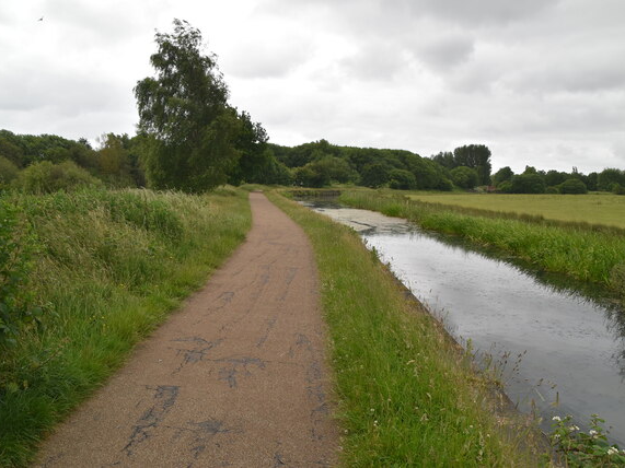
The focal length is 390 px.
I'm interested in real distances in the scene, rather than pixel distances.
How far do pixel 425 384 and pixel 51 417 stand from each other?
3033 mm

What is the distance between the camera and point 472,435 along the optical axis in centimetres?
284

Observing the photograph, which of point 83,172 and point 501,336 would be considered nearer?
point 501,336

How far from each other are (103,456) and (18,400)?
2.73ft

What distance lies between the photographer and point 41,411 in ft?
9.75

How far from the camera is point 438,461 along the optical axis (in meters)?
2.59

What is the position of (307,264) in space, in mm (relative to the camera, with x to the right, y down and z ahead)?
(-129, 733, 9591)

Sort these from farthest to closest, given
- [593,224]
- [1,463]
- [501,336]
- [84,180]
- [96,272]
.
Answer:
[84,180] > [593,224] > [501,336] > [96,272] > [1,463]

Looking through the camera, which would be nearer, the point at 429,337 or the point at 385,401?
the point at 385,401

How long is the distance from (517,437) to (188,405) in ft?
8.55

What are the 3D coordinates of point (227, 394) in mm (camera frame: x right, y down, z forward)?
(-758, 1428, 3527)

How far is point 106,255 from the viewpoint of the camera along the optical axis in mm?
6672

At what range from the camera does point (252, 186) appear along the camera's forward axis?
6435cm

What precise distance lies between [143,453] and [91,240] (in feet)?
16.6

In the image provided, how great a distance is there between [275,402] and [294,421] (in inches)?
12.3

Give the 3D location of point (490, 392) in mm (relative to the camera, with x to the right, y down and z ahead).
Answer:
(1917, 1699, 4194)

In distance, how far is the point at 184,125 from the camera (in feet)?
80.6

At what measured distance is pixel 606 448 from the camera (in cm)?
293

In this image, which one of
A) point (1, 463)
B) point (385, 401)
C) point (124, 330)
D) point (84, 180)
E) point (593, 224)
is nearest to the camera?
point (1, 463)

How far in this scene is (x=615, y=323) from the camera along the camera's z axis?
318 inches

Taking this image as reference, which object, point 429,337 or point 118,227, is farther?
point 118,227

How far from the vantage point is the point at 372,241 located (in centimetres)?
1804

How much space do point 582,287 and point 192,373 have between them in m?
11.0
